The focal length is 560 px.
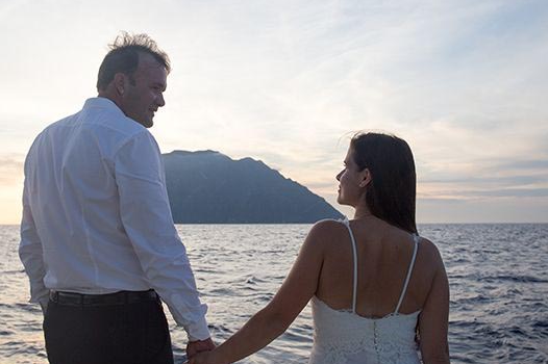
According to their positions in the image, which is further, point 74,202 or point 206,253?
point 206,253

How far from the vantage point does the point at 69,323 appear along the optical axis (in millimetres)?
2663

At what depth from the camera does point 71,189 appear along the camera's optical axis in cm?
265

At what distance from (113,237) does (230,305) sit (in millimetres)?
13646

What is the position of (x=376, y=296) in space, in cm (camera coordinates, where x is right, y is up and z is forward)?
(46, -52, 260)

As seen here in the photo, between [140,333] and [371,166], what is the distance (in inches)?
51.6

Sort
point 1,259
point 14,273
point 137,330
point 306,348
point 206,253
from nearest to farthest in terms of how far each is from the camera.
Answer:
point 137,330, point 306,348, point 14,273, point 1,259, point 206,253

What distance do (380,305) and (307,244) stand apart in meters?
0.44

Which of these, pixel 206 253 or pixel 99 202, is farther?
pixel 206 253

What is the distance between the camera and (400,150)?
8.49 ft

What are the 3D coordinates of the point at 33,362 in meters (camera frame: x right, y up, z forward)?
(-4.00, -3.01, 9.22)

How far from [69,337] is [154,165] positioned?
92cm

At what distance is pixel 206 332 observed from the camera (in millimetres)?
2874

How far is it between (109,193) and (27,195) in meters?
0.71

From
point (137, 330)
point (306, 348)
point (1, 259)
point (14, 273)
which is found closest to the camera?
point (137, 330)

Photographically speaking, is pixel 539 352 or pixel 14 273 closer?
pixel 539 352

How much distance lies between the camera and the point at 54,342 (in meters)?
2.74

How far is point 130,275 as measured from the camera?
264 centimetres

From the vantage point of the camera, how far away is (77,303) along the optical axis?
2661 mm

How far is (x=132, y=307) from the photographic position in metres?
2.63

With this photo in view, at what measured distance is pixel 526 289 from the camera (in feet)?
69.6

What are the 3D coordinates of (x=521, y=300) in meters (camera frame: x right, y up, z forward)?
(7.73, -3.70, 18.46)

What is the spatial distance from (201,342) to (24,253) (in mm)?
1168
